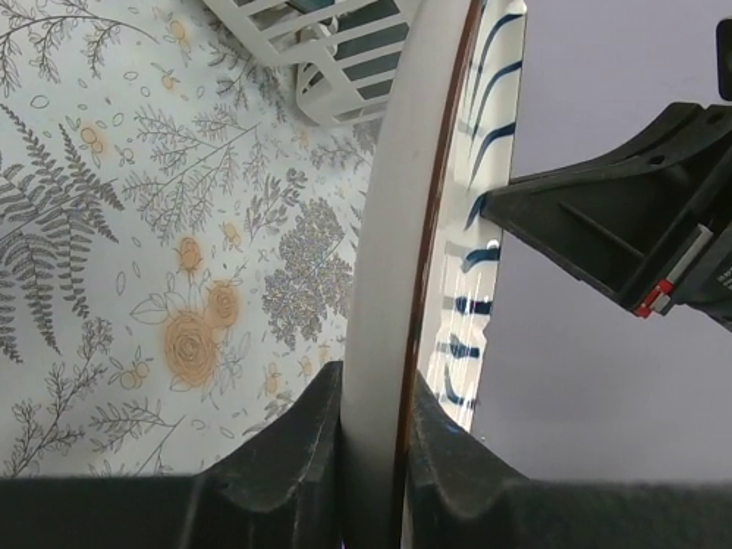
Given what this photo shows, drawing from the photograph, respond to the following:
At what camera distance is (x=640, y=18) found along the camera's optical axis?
21.62 inches

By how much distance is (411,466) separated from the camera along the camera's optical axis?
0.272 feet

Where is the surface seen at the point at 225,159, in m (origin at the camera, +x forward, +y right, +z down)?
(0.394, -0.095, -0.077)

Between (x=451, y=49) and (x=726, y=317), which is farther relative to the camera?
(x=726, y=317)

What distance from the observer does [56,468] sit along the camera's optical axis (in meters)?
0.245

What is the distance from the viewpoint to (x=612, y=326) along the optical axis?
26.66 inches

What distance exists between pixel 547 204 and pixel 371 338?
19.5 centimetres

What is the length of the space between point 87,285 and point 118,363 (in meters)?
0.041

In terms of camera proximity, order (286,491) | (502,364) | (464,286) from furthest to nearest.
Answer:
(502,364) → (464,286) → (286,491)

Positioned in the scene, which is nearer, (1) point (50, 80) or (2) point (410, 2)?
(1) point (50, 80)

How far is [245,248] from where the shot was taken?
39.5cm

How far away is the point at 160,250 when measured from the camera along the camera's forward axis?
12.79 inches

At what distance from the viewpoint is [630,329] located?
0.671 meters

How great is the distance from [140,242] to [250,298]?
94 mm

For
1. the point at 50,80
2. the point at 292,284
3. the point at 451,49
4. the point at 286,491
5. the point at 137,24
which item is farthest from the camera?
the point at 292,284

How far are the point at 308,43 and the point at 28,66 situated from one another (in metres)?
0.189

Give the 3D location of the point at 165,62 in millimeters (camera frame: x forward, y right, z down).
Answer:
(357, -122, -128)

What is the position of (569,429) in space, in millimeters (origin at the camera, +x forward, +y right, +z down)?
(752, 273, 207)

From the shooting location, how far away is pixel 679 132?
0.269m

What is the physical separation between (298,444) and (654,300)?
0.223 m

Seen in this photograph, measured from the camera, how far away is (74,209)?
0.281 m

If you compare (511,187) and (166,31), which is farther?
(166,31)

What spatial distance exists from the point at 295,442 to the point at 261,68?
0.416 m
